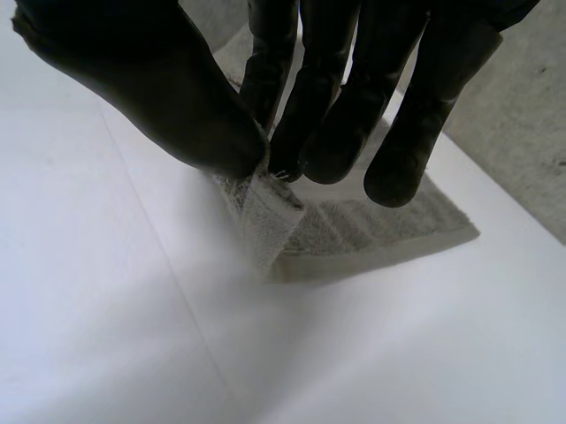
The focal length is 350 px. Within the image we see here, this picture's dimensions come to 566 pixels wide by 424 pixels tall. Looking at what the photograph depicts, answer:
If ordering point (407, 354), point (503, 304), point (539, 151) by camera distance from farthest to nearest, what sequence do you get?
point (539, 151)
point (503, 304)
point (407, 354)

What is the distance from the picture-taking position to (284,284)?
25.7 cm

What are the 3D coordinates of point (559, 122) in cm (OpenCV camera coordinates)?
(39.3, -12.2, 48.5)

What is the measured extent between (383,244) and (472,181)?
0.879ft

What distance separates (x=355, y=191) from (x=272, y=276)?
0.153m

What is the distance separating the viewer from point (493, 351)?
0.292 meters

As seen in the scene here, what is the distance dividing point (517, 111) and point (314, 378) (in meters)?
0.518

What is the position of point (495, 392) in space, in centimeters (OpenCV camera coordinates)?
(16.6, 14.1, 26.5)

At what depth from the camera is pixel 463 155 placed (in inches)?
22.41

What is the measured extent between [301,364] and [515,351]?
0.211 meters

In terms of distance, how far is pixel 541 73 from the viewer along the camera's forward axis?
1.613 ft

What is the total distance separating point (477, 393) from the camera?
0.258 meters

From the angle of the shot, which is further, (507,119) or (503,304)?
(507,119)

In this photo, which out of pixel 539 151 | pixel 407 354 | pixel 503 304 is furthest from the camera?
pixel 539 151

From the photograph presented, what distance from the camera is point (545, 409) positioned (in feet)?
0.893

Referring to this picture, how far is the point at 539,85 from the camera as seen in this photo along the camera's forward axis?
1.625 feet

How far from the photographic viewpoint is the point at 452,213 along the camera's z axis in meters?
0.413

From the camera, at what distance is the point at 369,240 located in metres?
0.326

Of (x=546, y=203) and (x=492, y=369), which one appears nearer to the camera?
(x=492, y=369)

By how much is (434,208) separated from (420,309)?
156mm

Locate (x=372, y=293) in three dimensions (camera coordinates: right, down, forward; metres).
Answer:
(0.076, 0.069, 0.284)

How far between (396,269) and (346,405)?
0.443 ft

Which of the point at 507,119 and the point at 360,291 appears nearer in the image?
the point at 360,291
